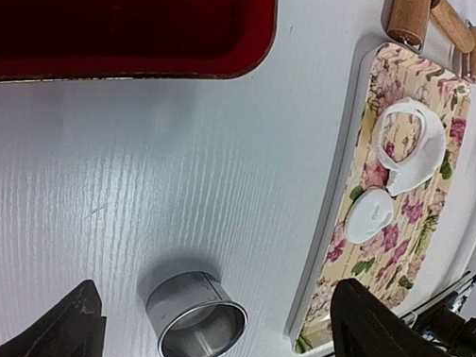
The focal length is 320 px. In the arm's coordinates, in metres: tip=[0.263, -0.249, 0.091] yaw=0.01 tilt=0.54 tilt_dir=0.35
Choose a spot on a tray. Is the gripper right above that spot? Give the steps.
Tray: at (116, 9)
Going straight down, the gripper lands at: (140, 193)
Offset right in the image ≈ -0.007 m
Offset up in the image ≈ 0.096 m
Image right, in the arm's axes = (cos(yaw), sin(yaw)) = (cos(0.01), sin(0.01)) = (1.000, 0.010)
Image up, in the arm's axes = (-sin(yaw), cos(yaw)) = (-0.010, 1.000)
Move = offset right · image right + offset up · image up = -0.007 · (1.000, 0.010) + 0.096 · (-0.010, 1.000) = (-0.008, 0.096) m
New position = tip + move = (0.263, -0.249) + (-0.008, 0.096) = (0.255, -0.153) m
Length of the move = √((-0.008)² + 0.096²) = 0.096 m
Lined up (within 0.02 m)? 0.096 ≥ 0.02, so no
